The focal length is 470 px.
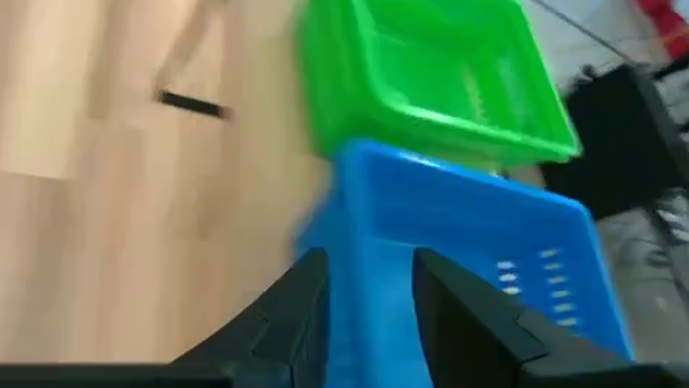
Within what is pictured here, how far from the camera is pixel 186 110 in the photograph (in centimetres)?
37.0

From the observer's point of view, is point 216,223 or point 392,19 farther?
point 216,223

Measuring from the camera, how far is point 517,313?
0.074 meters

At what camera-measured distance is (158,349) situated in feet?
0.970

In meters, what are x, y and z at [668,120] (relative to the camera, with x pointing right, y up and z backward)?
(1.457, 0.330, -2.144)

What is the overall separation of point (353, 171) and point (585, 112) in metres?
2.334

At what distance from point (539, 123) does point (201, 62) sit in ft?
0.897

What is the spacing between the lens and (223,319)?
328mm

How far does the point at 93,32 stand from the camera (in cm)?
34.8

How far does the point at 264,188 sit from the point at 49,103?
0.164 m

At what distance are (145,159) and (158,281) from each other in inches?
3.48

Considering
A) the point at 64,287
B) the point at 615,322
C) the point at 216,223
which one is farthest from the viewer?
the point at 216,223

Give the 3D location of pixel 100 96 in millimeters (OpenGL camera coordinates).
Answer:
(-176, 70, -332)

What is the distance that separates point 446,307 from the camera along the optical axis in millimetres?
84

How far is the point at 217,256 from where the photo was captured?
0.342 meters

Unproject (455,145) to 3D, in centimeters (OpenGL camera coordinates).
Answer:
(5.2, 2.3, -22.2)

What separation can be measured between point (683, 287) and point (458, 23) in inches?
106.67

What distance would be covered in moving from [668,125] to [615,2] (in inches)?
98.10

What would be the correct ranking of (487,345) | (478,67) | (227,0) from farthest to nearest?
(227,0) > (478,67) > (487,345)

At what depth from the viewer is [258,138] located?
15.88 inches

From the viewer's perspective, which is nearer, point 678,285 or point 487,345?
point 487,345

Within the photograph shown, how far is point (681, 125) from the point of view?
2428 millimetres
